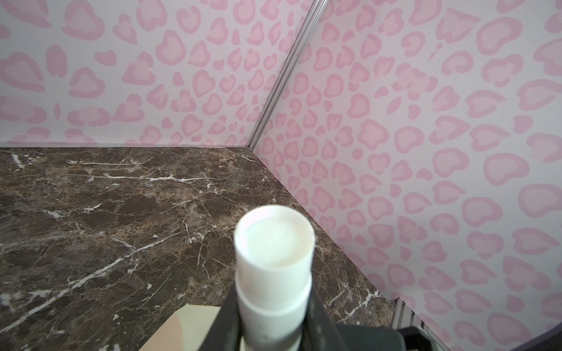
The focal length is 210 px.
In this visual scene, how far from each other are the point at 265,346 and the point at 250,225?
41 mm

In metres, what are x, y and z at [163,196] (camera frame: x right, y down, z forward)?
(-0.267, 0.045, 0.458)

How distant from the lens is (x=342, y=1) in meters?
0.661

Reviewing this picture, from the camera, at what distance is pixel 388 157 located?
2.084 feet

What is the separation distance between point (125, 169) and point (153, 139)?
0.155 m

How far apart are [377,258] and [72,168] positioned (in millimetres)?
818

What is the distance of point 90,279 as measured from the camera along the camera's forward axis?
0.941 feet

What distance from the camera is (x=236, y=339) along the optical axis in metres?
0.071

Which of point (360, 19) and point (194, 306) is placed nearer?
point (194, 306)

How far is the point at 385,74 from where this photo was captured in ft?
2.027

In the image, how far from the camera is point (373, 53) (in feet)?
2.065

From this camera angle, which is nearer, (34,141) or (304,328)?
(304,328)

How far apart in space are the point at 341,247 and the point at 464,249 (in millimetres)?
320

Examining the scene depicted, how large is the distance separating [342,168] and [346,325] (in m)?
0.627

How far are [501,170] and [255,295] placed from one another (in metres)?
0.684

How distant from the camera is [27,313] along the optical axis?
234mm

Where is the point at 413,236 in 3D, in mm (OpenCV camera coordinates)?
(378, 162, 616)

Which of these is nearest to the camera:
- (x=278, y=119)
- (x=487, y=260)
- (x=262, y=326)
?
(x=262, y=326)

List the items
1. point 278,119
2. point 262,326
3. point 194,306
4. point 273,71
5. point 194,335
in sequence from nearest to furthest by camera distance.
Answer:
point 262,326 → point 194,335 → point 194,306 → point 273,71 → point 278,119

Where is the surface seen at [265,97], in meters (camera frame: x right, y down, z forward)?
(-0.063, -0.285, 0.805)

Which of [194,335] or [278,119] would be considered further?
[278,119]

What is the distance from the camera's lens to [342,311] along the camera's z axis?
49.0 cm

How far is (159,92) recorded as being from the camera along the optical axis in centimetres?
52.2
